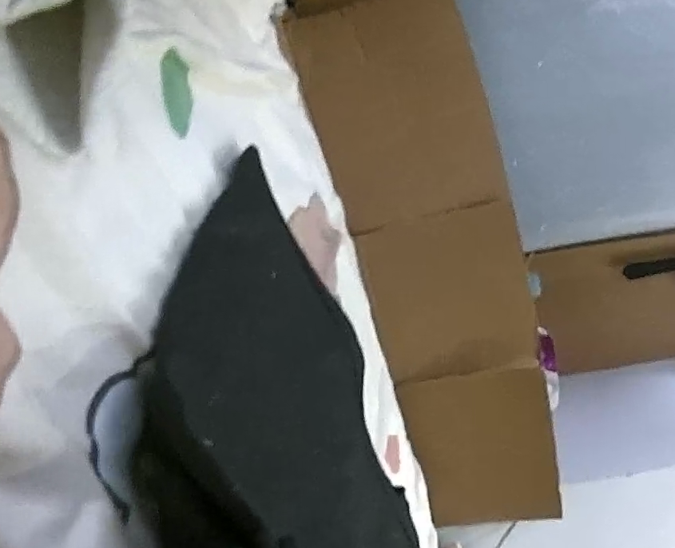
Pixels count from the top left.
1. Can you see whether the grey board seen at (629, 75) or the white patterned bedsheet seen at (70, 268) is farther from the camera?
The grey board
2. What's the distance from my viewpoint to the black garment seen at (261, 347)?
About 0.315 metres
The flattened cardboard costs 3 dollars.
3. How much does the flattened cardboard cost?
3 dollars
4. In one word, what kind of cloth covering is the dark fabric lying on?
Sheet
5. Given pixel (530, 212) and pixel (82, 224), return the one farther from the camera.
Pixel (530, 212)
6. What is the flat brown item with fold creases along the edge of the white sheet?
A piece of cardboard
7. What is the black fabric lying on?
The black fabric is lying on a white patterned sheet.
